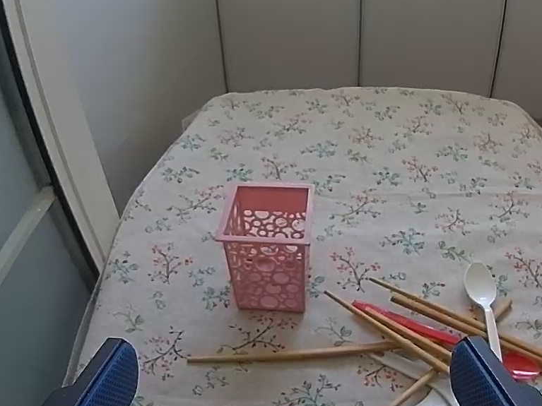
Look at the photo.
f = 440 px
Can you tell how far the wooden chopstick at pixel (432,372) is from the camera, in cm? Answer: 34.7cm
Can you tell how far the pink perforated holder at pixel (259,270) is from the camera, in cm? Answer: 37.7cm
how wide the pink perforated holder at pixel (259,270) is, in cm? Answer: 7.2cm
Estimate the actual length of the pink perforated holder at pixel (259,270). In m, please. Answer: 0.120m
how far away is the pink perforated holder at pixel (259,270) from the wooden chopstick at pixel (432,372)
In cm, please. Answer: 17.6cm
